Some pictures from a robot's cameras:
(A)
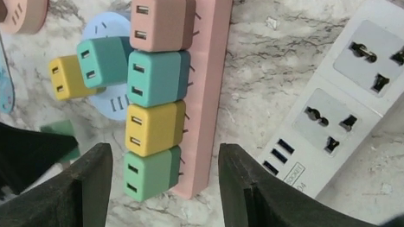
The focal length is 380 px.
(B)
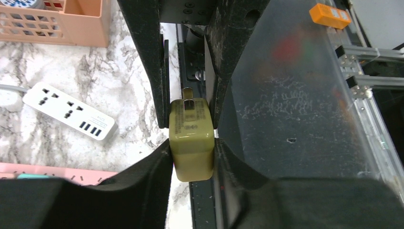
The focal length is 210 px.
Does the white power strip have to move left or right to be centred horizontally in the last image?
right
